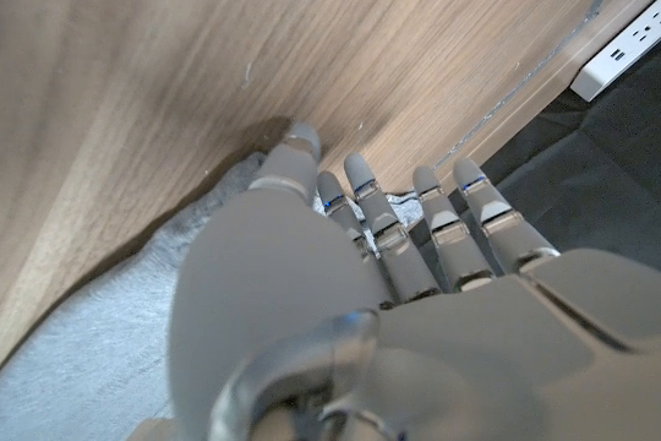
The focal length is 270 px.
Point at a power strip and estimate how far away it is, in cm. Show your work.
Pixel: (635, 44)
Endpoints: (621, 33), (642, 56)
Size in pixels = √((642 − 621)² + (56 − 33)²) = 31 px
Physical size ≈ 4.9 cm
Depth = focal length × physical size ÷ size in pixels = 270 × 4.9 ÷ 31 = 42.7 cm
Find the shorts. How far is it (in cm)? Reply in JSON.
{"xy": [89, 355], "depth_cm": 18.0}
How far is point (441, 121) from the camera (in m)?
0.272
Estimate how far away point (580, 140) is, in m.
0.521
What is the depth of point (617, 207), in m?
0.491
